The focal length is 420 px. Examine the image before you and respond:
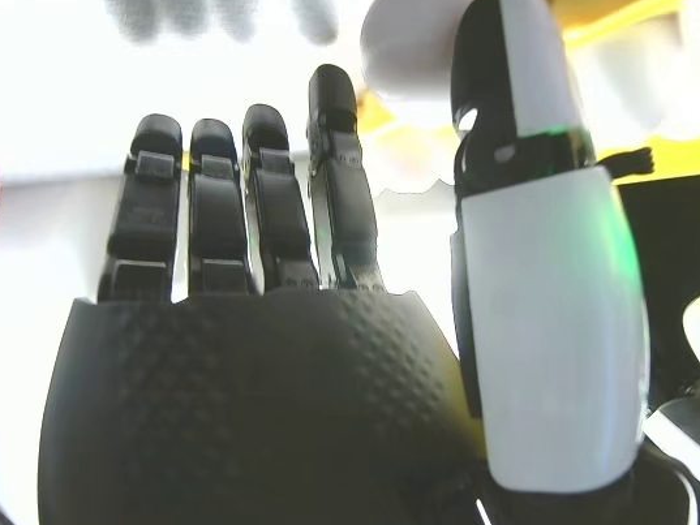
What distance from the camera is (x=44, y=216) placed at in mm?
362

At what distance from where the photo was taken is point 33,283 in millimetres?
373

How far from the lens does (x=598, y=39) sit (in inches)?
4.21

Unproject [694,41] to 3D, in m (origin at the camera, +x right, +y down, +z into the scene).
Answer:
(0.089, -0.057, 0.098)

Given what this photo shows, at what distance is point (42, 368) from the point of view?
0.392 metres

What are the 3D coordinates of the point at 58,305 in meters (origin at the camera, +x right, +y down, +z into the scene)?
(-0.272, 0.040, 0.390)

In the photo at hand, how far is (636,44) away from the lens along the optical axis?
0.103 m

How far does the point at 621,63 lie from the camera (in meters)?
0.107

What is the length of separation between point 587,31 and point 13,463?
534 mm

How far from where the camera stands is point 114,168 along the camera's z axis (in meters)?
0.350

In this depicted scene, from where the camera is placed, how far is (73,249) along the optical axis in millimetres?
384

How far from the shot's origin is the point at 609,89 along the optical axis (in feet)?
0.368

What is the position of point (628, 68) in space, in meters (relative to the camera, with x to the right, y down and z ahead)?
(0.076, -0.053, 0.106)
